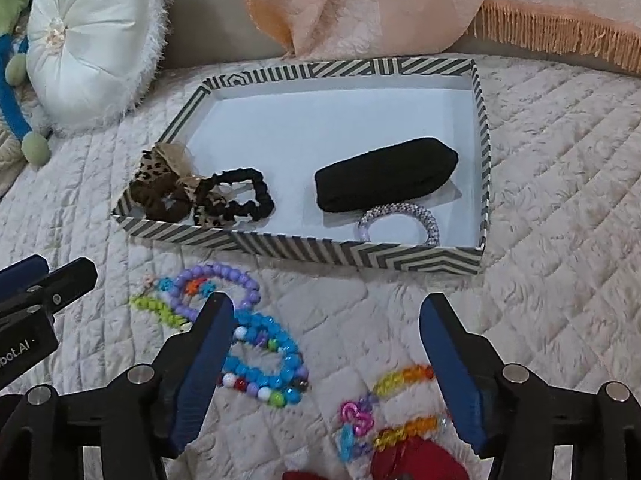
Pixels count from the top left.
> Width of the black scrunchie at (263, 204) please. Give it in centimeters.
The black scrunchie at (263, 204) is roughly 6.4 cm across.
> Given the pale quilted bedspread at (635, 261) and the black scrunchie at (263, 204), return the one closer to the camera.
The pale quilted bedspread at (635, 261) and the black scrunchie at (263, 204) differ in depth, and the closer of them is the pale quilted bedspread.
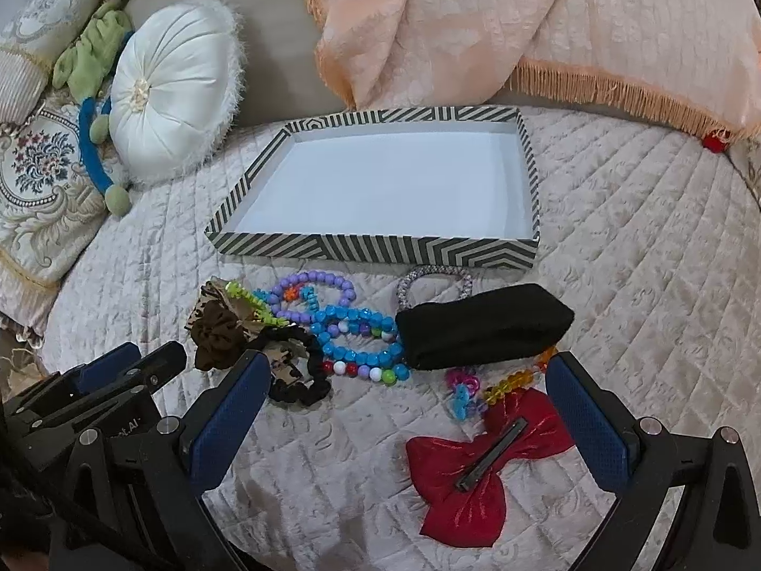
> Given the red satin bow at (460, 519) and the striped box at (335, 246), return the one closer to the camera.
The red satin bow at (460, 519) and the striped box at (335, 246) differ in depth, and the closer of them is the red satin bow.
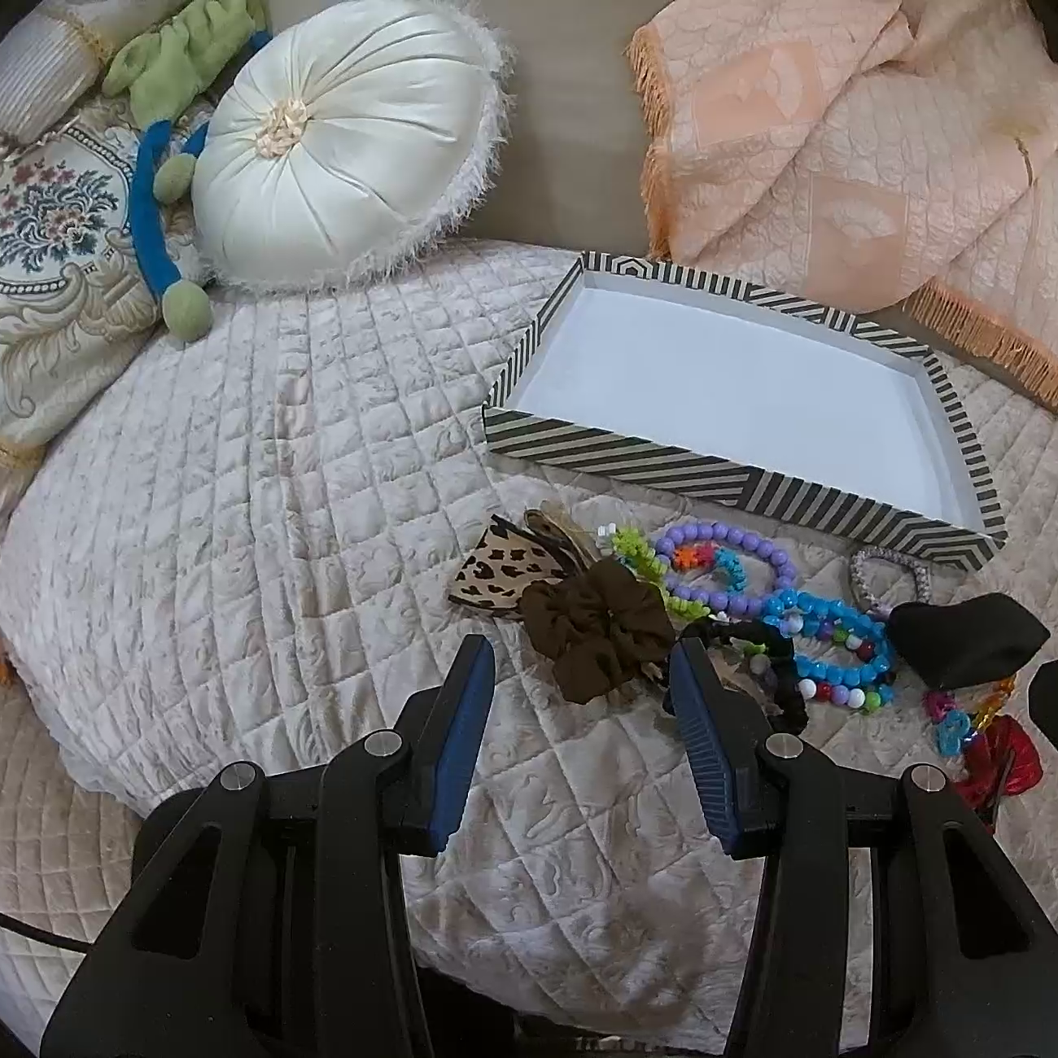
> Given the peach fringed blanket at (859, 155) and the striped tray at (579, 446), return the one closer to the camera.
The peach fringed blanket at (859, 155) and the striped tray at (579, 446) differ in depth, and the closer of them is the striped tray.
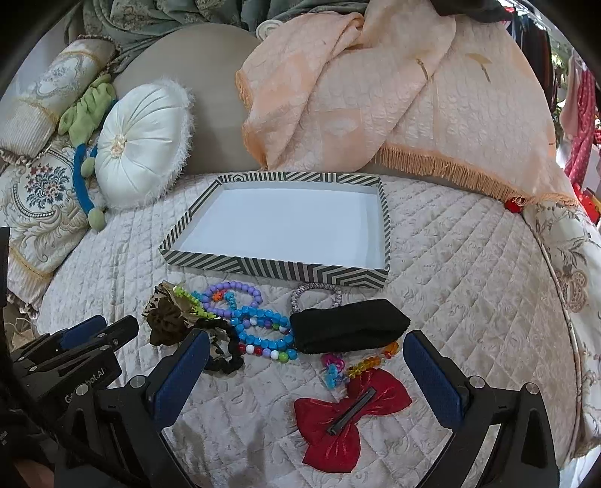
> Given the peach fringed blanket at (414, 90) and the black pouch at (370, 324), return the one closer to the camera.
The peach fringed blanket at (414, 90) and the black pouch at (370, 324) differ in depth, and the closer of them is the black pouch.
